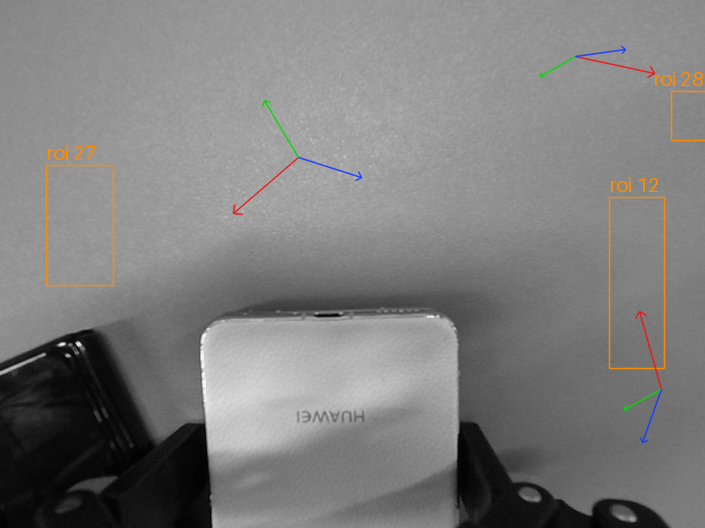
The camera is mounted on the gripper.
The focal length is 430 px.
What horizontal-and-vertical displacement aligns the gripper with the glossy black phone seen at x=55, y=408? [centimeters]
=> left by 7.8, then up by 2.4
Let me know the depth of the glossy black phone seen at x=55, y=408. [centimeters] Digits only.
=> 12.5
